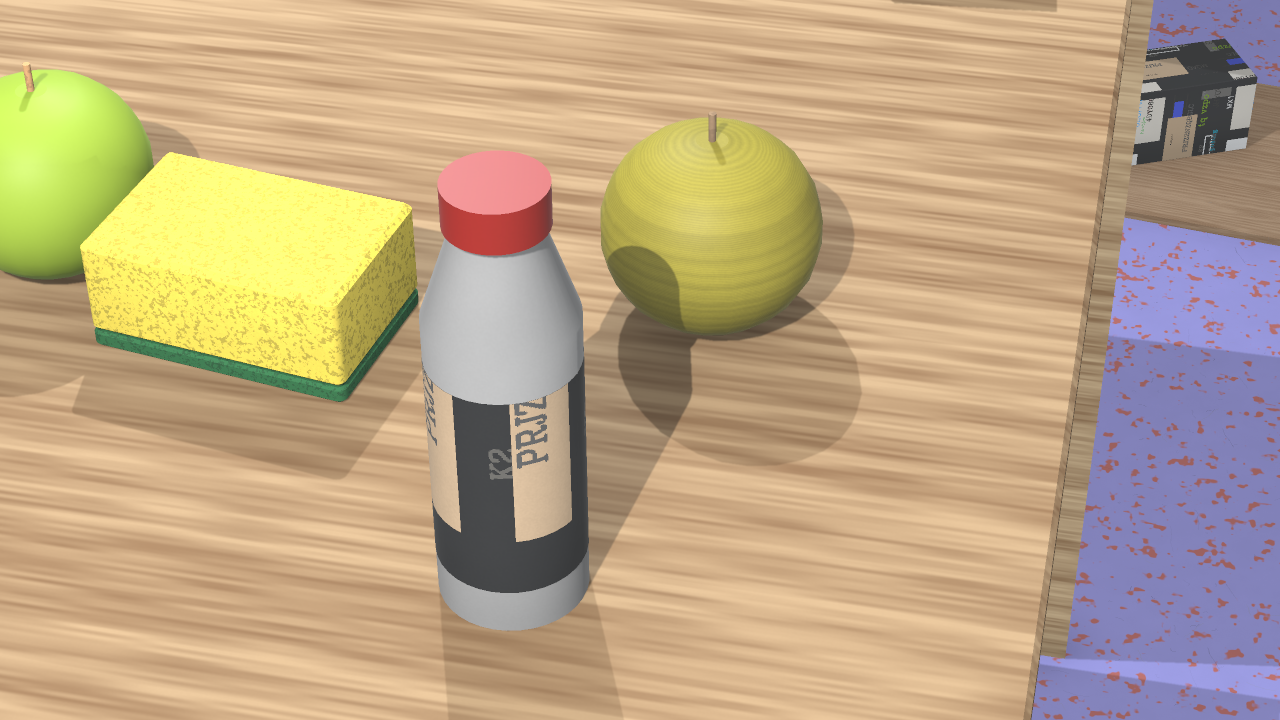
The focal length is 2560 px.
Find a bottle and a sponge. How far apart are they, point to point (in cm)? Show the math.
Bottle: pixel (505, 399), depth ~ 69.0 cm
Sponge: pixel (252, 275), depth ~ 81.2 cm
Offset in the image plane ~ 9.4 cm
Depth offset = 81.2 - 69.0 = 12.2 cm
Total distance = sqrt(offset in the image plane**2 + depth offset**2) = sqrt(9.4**2 + 12.2**2) = 15.4 cm
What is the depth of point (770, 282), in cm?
81.9
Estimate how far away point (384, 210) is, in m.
0.840
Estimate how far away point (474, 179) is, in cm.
67.4
